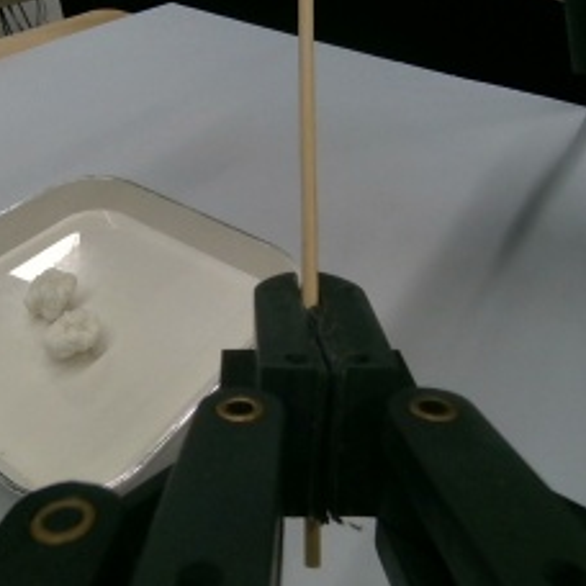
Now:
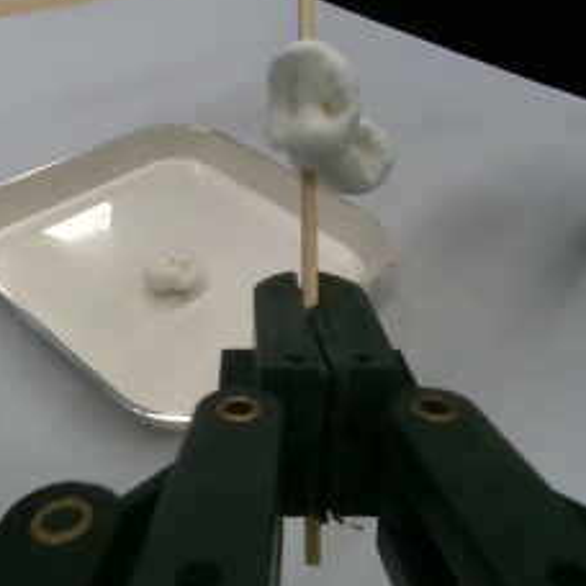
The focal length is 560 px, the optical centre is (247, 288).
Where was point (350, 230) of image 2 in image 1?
[256, 261]
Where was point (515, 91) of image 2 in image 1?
[438, 89]
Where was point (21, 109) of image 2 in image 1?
out of view
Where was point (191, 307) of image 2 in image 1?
[93, 369]
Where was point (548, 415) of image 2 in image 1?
hidden
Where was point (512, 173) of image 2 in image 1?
[435, 176]
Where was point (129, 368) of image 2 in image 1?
[29, 446]
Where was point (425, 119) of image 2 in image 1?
[346, 132]
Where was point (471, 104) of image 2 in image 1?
[394, 109]
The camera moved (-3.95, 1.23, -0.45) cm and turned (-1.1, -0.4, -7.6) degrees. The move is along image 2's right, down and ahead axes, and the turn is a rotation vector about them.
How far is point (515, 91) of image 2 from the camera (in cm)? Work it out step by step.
In image 1: (438, 89)
Lens distortion: small
With the camera's turn undone = (438, 89) rotated by (1.1, 0.4, 7.6) degrees = (469, 104)
Disparity in x = 469 - 515 = -46 px
Pixels from centre = 469 - 247 = 222 px
Depth = (focal length · move right - pixels from centre · move ahead) / disparity = (560 · (-3.95) - 222 · (-0.45)) / (-46) = (-2212 - (-99.9)) / (-46) = -2112.1 / (-46) = 45.9 cm
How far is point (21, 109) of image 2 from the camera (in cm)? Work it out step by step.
In image 1: out of view, so can't triangulate
Depth ≈ 33.2 cm
